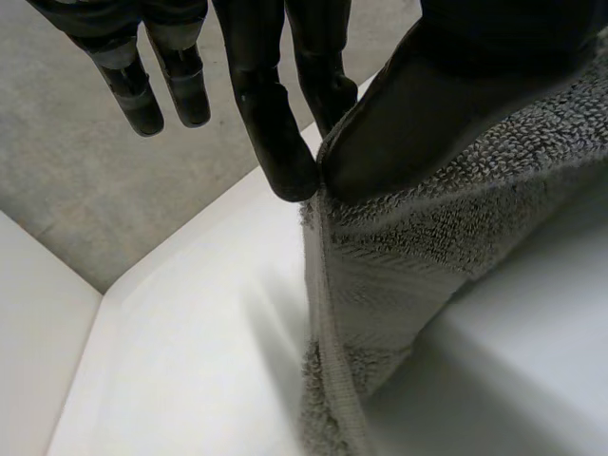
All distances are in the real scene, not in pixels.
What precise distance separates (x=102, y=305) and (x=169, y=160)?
0.265 meters

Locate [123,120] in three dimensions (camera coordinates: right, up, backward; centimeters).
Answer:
(-29.5, 18.0, -60.1)

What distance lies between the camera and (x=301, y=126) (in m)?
0.697

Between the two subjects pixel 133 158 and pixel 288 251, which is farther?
pixel 133 158

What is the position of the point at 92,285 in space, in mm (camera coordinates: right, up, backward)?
(-376, -96, -656)

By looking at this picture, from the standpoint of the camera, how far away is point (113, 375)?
1.263 ft

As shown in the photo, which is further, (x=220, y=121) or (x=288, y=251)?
(x=220, y=121)

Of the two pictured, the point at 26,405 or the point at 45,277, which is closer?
the point at 26,405

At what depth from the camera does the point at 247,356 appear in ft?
1.000

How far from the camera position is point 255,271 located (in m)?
0.394

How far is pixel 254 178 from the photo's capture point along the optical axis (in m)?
0.641

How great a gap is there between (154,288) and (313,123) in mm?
395

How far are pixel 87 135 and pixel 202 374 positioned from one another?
0.470 meters

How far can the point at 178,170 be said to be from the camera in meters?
0.652

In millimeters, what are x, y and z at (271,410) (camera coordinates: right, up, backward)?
(-23, -123, -253)

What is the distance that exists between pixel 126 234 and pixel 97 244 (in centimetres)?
5.1

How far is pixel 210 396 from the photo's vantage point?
290 mm

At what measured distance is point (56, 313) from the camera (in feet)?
1.653

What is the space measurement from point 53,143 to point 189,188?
0.215 m

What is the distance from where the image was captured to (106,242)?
648 millimetres

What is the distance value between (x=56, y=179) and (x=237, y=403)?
520 millimetres

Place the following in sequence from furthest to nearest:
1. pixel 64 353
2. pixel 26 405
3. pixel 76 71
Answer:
pixel 76 71, pixel 64 353, pixel 26 405

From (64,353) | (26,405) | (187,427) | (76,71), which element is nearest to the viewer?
(187,427)
